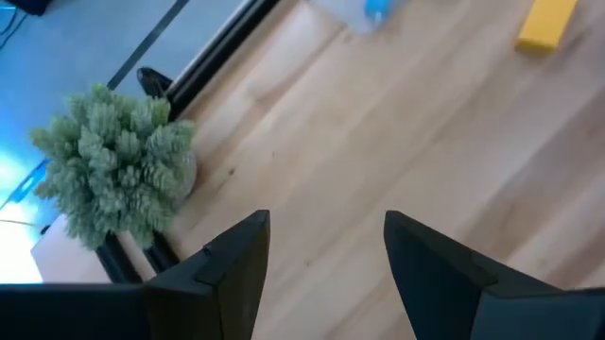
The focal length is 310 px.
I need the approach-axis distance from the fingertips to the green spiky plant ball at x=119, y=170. Around 14 cm.
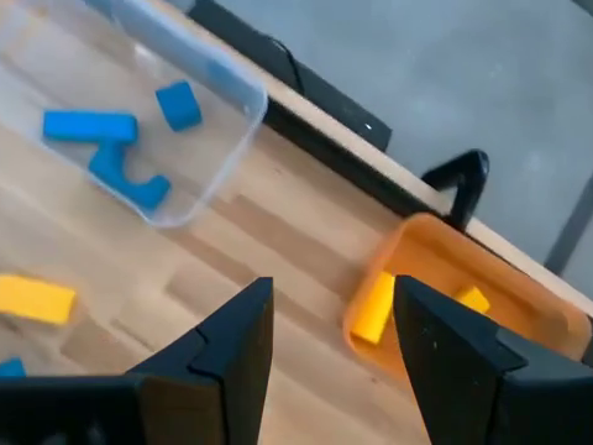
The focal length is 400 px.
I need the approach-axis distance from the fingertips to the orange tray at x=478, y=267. Around 24 cm.
